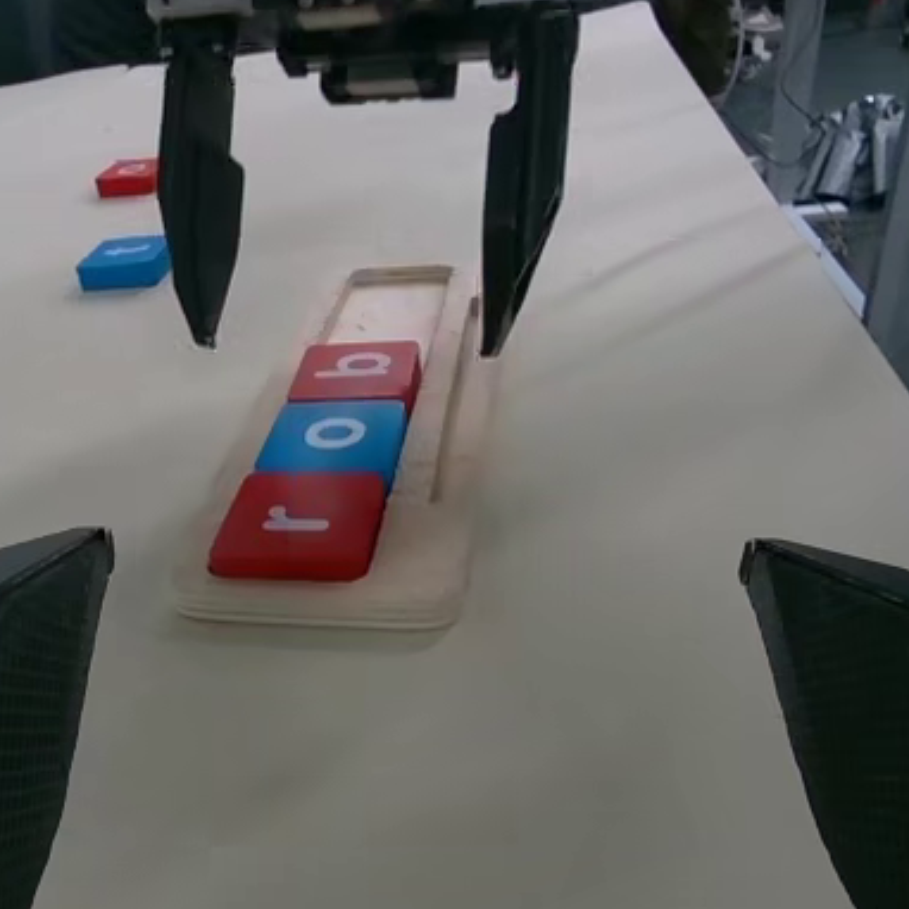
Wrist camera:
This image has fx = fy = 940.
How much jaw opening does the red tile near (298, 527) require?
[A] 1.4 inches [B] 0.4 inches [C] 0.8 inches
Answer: [A] 1.4 inches
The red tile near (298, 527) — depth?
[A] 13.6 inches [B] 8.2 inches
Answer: [B] 8.2 inches
